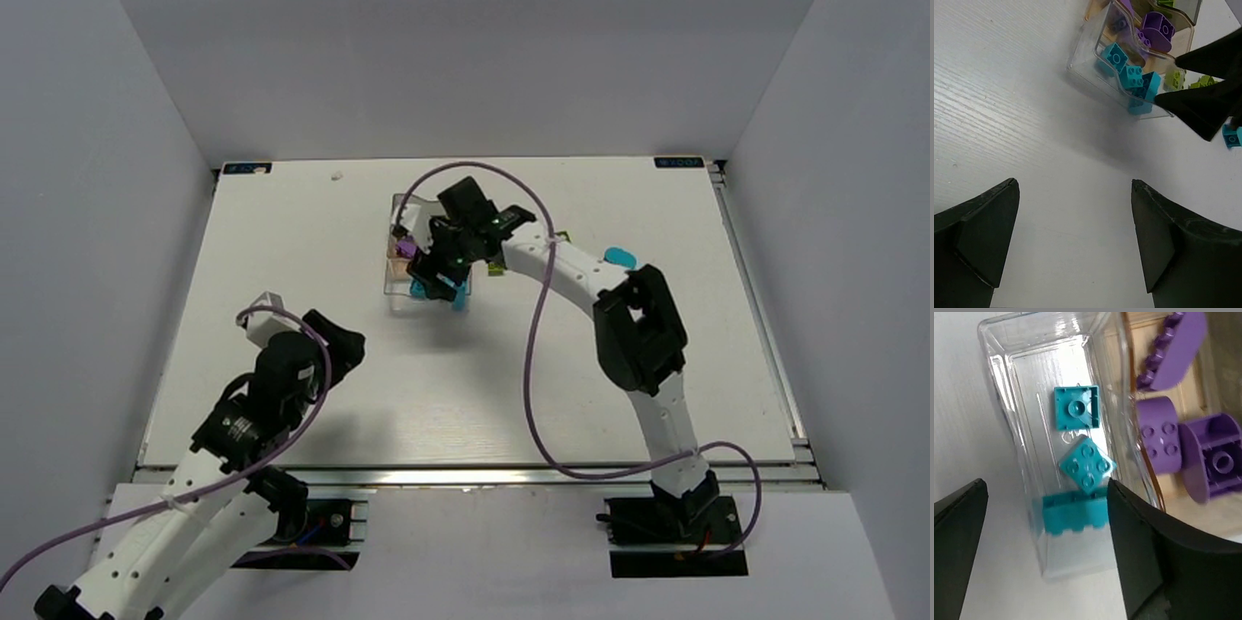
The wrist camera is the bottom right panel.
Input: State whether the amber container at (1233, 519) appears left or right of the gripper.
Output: right
